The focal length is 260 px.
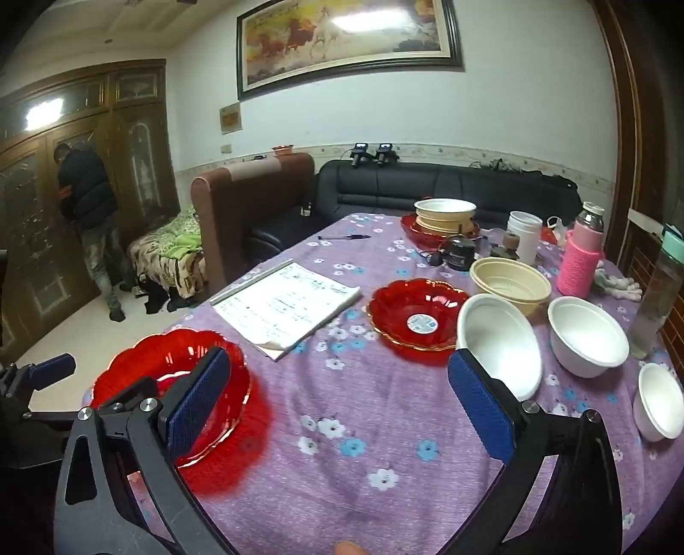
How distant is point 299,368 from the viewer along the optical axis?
276mm

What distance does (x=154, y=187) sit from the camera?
2.260m

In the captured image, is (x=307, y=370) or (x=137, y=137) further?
(x=137, y=137)

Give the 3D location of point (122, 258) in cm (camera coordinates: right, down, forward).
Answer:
(-194.3, -18.8, 176.9)

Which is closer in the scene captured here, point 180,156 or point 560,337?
point 560,337

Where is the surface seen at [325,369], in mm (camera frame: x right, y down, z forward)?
(-14, 99, 276)

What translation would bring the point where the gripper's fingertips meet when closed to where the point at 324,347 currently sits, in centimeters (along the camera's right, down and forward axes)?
(-1.8, 4.4, 17.5)

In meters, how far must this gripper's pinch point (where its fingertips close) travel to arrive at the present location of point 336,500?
0.139

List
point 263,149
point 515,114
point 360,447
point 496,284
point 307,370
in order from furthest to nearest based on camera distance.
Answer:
point 263,149 → point 515,114 → point 496,284 → point 307,370 → point 360,447

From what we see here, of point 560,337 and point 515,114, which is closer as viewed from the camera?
point 560,337

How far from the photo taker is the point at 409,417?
22.0 centimetres

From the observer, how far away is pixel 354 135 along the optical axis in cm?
156.8

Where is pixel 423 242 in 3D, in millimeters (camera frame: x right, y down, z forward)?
(174, -76, 521)

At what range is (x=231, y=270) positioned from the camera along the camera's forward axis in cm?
146.6

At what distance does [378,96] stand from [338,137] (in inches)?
16.13

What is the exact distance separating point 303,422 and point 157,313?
1783 millimetres

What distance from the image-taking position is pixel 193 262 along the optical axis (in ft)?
4.680

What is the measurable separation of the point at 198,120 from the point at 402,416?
2.978 m

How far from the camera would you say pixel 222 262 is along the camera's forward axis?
4.503 ft

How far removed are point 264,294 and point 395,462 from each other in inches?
11.59

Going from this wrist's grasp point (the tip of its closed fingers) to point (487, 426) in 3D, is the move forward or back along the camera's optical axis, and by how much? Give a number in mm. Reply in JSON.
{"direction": "back", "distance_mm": 59}

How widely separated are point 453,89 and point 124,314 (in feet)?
8.752

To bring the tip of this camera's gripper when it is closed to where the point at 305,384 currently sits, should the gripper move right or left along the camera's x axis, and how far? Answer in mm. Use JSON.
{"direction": "left", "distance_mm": 35}

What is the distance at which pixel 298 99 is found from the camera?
1582 millimetres

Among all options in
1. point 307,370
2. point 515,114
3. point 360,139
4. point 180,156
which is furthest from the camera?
point 180,156

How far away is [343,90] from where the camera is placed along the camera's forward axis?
55.86 inches

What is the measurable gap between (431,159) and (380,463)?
1564 millimetres
